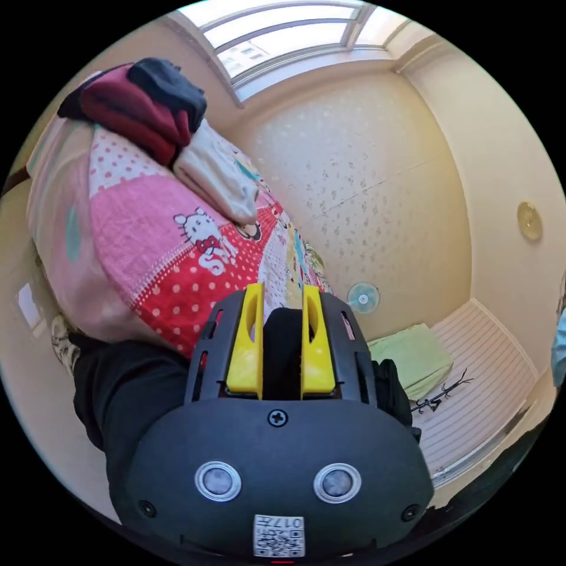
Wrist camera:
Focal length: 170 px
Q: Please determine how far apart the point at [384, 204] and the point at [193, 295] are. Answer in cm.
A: 212 centimeters
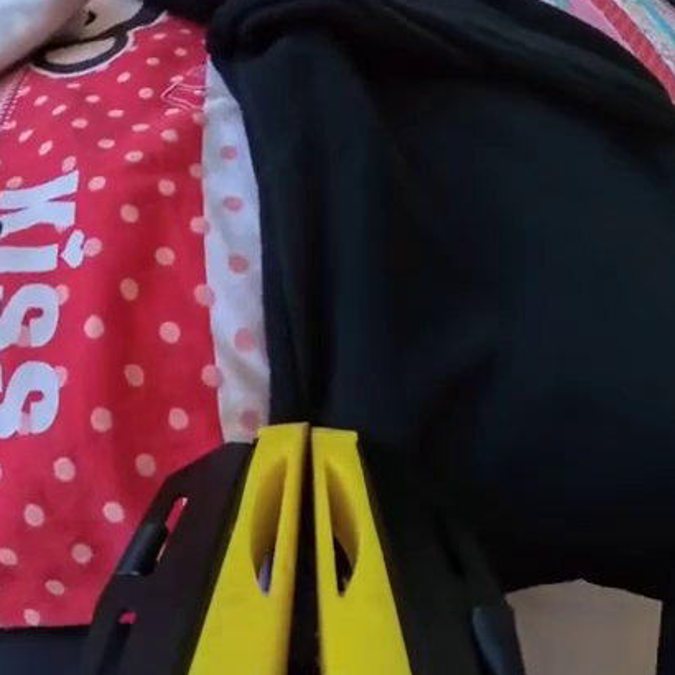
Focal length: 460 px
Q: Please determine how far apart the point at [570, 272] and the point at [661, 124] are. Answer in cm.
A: 29 centimeters
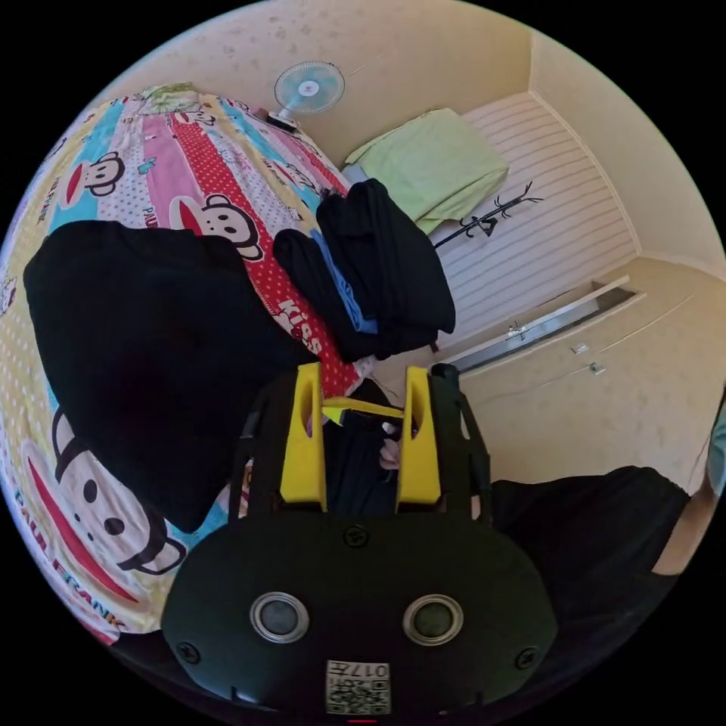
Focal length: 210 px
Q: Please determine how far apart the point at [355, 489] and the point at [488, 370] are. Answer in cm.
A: 159 centimeters
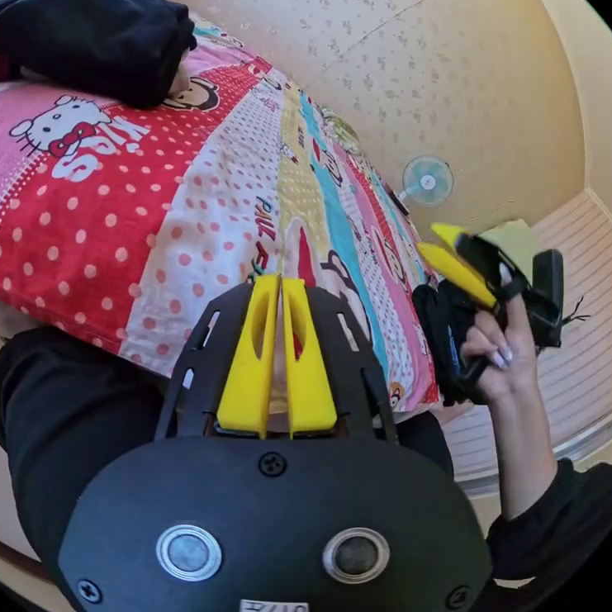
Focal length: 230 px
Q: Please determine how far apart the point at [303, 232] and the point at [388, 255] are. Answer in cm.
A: 50 centimeters
